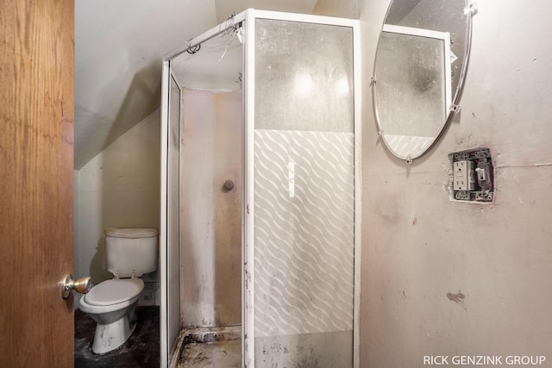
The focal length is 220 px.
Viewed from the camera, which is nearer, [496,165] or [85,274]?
[496,165]

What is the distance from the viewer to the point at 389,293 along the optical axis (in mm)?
821

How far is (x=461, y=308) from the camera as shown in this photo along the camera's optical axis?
0.56 metres

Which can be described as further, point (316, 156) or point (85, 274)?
point (85, 274)

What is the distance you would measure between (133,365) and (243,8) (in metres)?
2.50

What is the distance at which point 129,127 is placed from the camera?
2.00 m

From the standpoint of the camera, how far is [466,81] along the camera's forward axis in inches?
21.2

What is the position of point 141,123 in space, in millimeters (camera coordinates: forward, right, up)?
(2064, -1255, 561)

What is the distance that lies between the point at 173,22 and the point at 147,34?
17 centimetres

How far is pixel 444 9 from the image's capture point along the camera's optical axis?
59 centimetres

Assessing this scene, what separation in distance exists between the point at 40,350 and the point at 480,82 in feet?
3.75

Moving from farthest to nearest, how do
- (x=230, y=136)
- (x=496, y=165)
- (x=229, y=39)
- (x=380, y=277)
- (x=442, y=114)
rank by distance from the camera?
(x=230, y=136) → (x=229, y=39) → (x=380, y=277) → (x=442, y=114) → (x=496, y=165)

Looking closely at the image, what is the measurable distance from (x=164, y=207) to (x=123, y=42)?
3.17 feet

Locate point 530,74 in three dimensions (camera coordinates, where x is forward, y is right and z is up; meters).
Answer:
(0.42, 0.48, 0.21)

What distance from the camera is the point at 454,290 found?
58cm

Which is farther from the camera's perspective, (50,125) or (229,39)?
(229,39)

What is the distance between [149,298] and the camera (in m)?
2.08

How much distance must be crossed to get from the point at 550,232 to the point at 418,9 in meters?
0.69

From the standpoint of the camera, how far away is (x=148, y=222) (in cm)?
209

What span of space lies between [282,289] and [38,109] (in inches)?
38.3

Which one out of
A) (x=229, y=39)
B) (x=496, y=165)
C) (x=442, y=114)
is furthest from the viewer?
(x=229, y=39)

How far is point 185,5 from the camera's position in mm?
1313

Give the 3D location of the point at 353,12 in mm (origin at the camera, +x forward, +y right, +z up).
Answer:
(1043, 362, 806)
